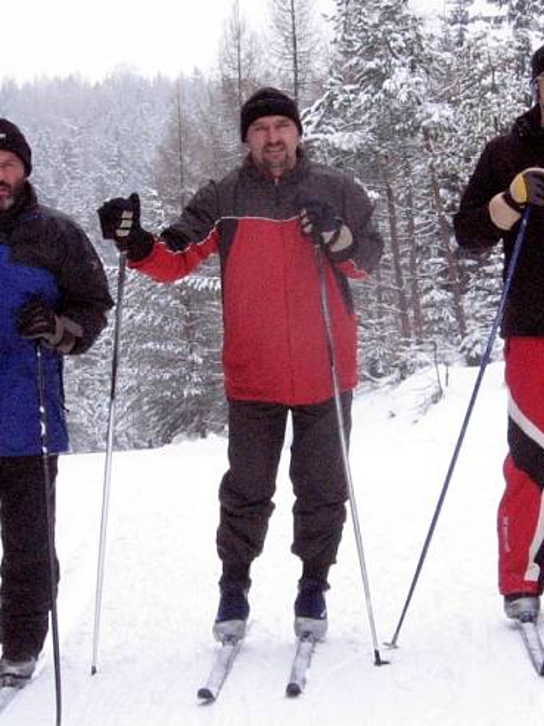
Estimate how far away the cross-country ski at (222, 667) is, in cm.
330.1
